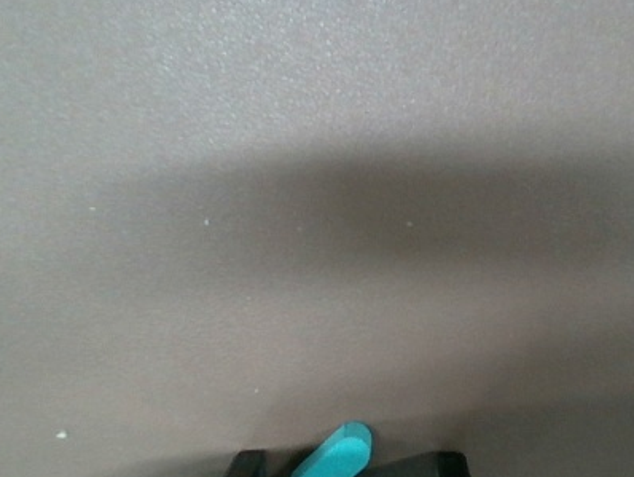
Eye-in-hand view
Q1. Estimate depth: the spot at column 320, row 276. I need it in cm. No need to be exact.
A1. 15 centimeters.

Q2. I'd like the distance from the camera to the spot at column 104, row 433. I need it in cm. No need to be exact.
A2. 16 centimeters.

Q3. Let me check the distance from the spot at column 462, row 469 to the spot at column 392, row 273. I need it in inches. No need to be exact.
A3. 2 inches.

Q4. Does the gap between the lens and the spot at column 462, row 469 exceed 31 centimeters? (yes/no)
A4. No.

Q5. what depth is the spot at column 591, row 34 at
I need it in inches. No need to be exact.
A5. 5 inches.

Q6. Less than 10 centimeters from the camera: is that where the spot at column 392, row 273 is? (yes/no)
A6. No.

